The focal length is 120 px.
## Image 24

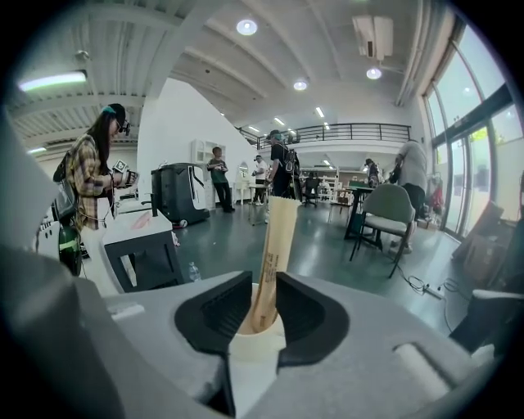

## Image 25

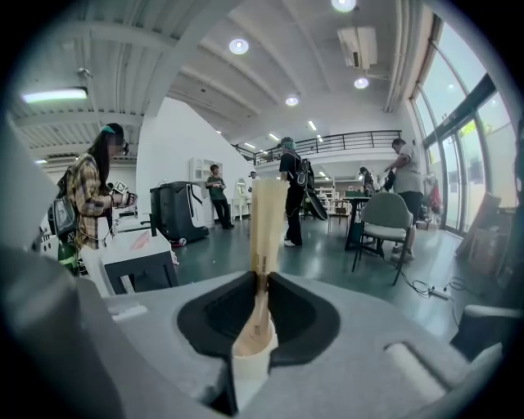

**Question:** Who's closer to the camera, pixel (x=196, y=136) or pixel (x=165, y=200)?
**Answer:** pixel (x=165, y=200)

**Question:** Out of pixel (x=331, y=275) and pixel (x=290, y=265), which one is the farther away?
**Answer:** pixel (x=290, y=265)

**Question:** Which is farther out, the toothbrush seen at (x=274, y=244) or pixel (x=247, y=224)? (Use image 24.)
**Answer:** pixel (x=247, y=224)

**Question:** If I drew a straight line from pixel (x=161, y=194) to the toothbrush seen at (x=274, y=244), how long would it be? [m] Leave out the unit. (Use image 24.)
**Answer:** 2.49

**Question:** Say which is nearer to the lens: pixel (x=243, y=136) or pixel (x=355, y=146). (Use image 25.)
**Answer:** pixel (x=355, y=146)

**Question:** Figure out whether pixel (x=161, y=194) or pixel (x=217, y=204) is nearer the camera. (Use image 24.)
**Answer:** pixel (x=161, y=194)

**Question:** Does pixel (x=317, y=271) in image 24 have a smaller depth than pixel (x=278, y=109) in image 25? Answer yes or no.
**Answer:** yes

